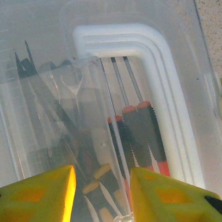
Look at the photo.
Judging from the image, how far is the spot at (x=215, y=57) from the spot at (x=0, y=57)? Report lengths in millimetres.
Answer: 269 millimetres.
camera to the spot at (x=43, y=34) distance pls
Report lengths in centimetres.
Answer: 20.8 centimetres.
